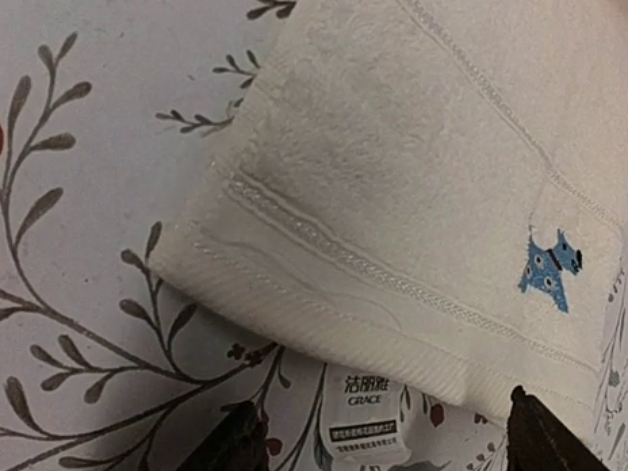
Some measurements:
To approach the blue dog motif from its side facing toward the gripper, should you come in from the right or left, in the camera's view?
left
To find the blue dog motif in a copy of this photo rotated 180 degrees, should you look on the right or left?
left
